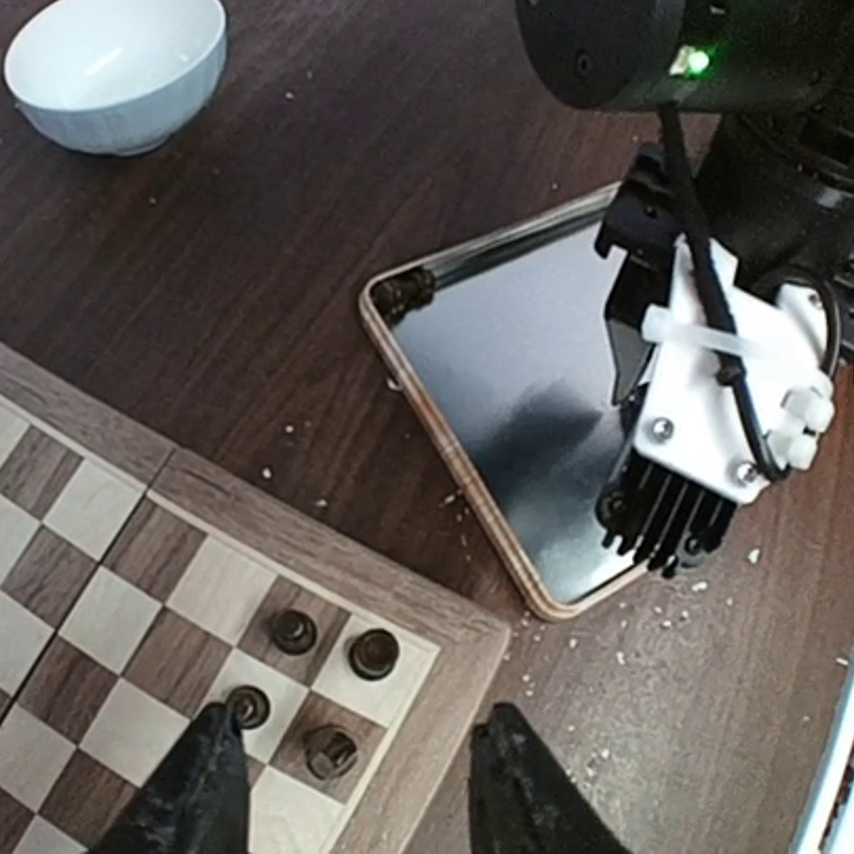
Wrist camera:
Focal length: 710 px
Q: What distance along the pointing axis separates the jaws from the white bowl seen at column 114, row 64, in cm?
A: 34.6
Q: Determine the left-right offset of the metal tray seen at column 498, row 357 from the fingertips. (Unit: cm) Count left as positive.
A: -6.2
Q: Would the gripper still be short of the metal tray after advancing 30 cm in the direction it points? Yes or no?
A: no
Q: In the wrist camera image, what side-to-side and up-down translation aligns the tool tip with the white bowl, in cm? Use signs: + is left and down.
A: [14.3, -9.5]
